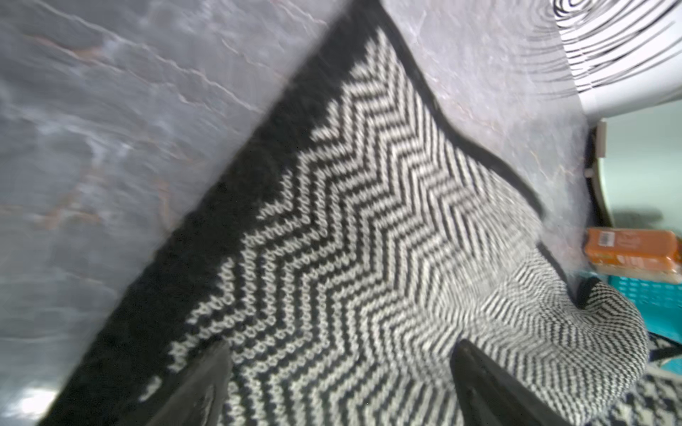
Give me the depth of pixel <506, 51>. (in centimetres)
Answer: Roughly 21 cm
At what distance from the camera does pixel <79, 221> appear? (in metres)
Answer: Roughly 0.07 m
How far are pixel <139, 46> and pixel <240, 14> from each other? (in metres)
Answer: Roughly 0.04 m
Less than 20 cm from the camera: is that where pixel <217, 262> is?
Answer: Yes
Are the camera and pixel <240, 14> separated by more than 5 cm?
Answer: Yes
